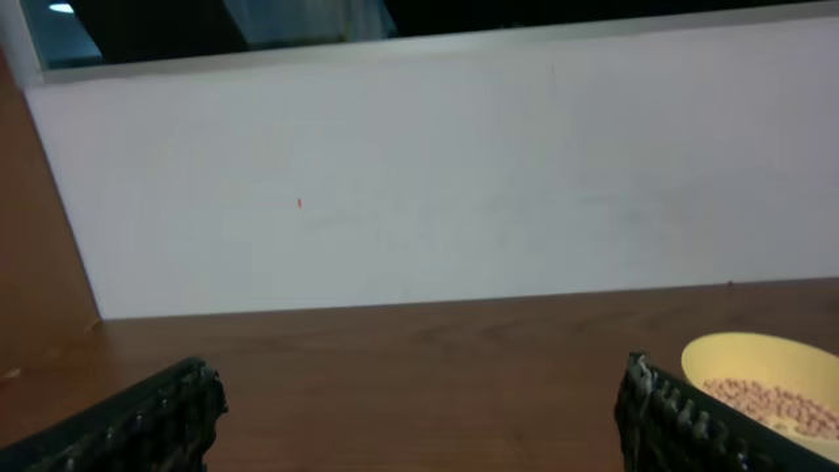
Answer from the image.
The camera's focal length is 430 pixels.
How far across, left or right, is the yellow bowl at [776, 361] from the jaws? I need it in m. Right 0.283 metres
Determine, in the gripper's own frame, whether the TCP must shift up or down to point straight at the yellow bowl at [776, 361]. Down
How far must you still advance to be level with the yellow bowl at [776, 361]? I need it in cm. About 18.9 centimetres
